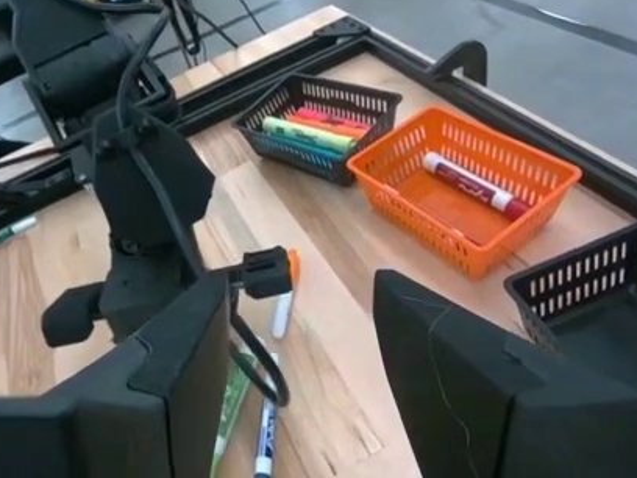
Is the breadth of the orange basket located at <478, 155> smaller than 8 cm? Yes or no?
no
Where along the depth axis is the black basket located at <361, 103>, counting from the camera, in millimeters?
557
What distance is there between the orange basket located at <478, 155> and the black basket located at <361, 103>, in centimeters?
14.5
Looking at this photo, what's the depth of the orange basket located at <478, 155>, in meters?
0.461
